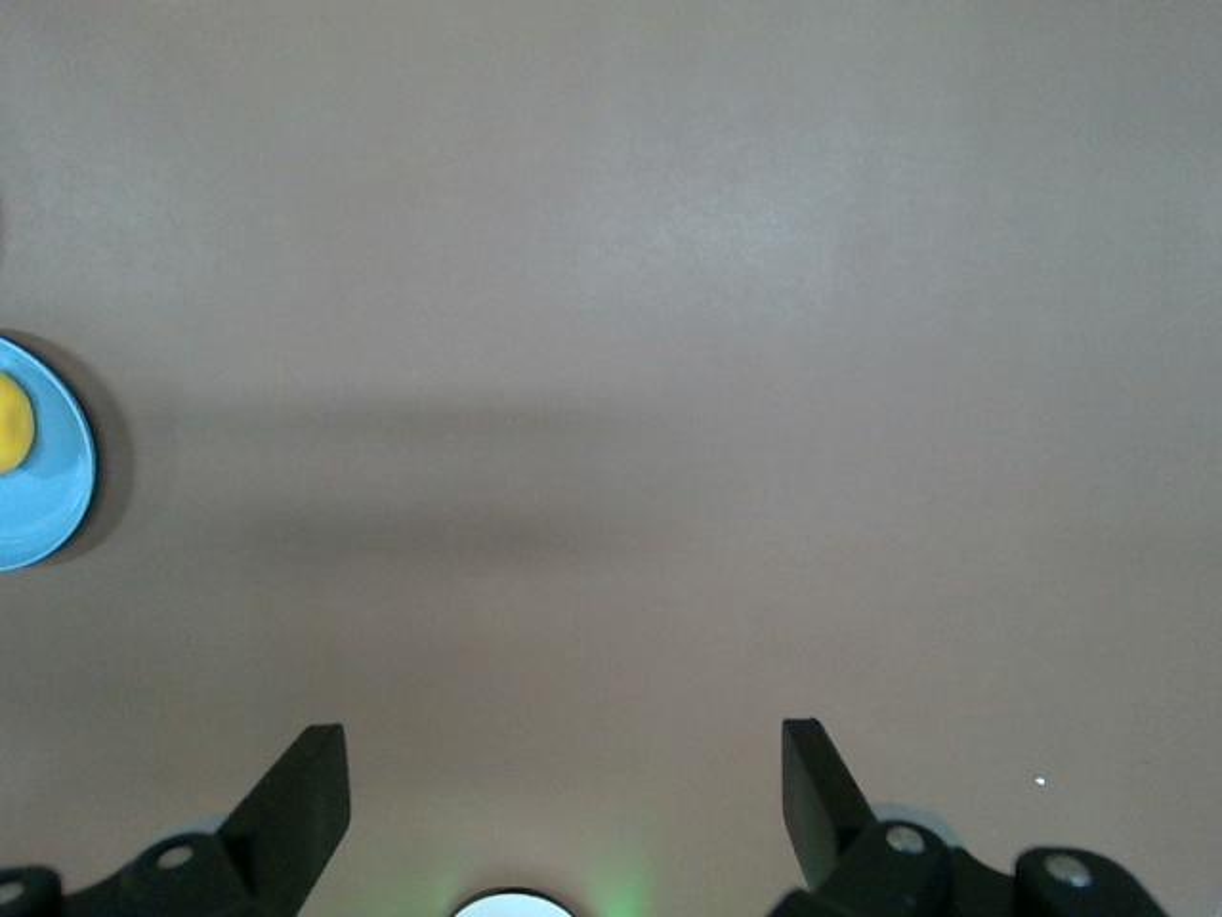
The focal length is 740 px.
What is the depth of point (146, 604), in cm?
62.8
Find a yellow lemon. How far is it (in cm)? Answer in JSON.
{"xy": [14, 405], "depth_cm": 57.2}
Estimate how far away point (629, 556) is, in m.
0.616
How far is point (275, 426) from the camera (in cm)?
59.4
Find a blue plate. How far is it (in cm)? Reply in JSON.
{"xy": [48, 491], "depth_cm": 59.8}
